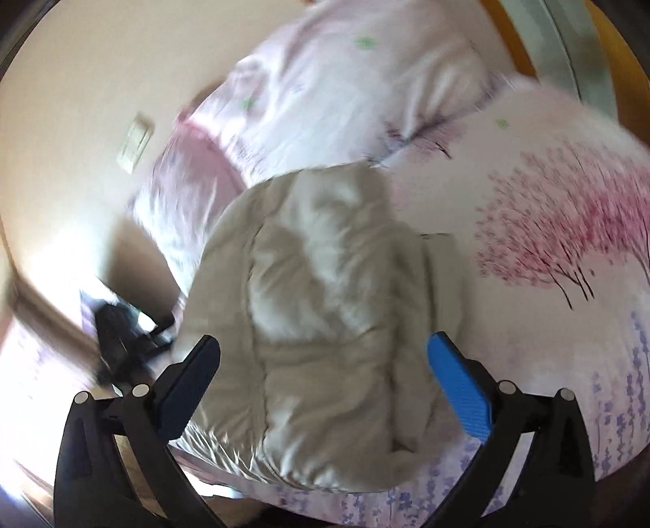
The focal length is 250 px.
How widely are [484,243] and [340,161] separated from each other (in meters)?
0.29

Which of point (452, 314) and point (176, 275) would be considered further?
point (176, 275)

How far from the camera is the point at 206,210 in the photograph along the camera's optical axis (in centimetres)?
56.3

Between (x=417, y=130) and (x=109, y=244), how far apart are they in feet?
4.05

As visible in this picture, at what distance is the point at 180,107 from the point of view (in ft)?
1.54

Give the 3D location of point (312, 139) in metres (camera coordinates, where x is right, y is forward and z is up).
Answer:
(-0.020, 0.389, 0.212)

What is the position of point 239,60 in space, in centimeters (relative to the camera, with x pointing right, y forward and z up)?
(-19.2, 40.1, 46.0)

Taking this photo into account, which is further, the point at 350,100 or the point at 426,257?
the point at 350,100

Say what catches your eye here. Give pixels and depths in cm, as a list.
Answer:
- wall switch (136, 142): 52.1 cm

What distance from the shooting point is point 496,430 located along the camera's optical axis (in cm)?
4.2

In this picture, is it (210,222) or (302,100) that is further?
(210,222)

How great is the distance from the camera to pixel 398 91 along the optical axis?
0.30m

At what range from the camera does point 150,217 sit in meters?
0.62

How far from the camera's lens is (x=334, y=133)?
1.216 ft

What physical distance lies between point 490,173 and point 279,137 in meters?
0.35

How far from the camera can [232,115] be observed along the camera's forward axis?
0.40m

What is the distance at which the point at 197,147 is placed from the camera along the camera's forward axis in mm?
508

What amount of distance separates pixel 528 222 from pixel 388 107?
270 mm
